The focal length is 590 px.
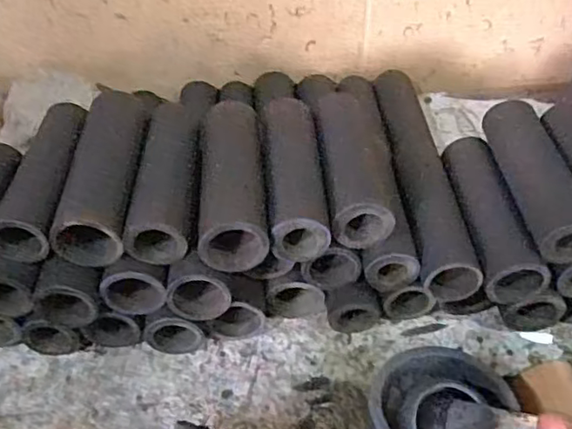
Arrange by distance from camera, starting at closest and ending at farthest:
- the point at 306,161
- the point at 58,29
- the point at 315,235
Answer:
the point at 315,235 < the point at 306,161 < the point at 58,29

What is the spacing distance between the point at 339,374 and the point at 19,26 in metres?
0.58

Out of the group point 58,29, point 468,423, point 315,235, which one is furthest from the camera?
point 58,29

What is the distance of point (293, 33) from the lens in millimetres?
781

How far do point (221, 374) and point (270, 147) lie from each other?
0.703ft

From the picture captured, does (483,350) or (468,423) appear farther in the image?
(483,350)

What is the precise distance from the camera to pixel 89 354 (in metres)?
0.56

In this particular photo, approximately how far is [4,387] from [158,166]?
0.24 m

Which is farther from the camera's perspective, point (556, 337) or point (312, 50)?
point (312, 50)

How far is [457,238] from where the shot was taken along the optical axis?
541 mm

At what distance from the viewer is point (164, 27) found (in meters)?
0.78

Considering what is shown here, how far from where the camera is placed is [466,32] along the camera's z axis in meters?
0.80

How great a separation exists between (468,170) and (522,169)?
0.05 meters

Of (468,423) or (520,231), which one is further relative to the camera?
(520,231)

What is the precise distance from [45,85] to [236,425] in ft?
1.54

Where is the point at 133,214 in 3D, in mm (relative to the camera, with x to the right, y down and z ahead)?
(-128, 0, 498)

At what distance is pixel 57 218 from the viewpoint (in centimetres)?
47.9

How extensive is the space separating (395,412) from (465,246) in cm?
18.4

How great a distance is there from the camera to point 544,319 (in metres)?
0.55

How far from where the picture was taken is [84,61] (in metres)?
0.80

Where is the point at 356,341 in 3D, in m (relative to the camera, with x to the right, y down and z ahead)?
(0.067, 0.121, 0.562)

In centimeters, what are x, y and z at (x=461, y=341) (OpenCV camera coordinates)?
(16.7, 12.0, 55.8)

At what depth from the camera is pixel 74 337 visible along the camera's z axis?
1.796 feet
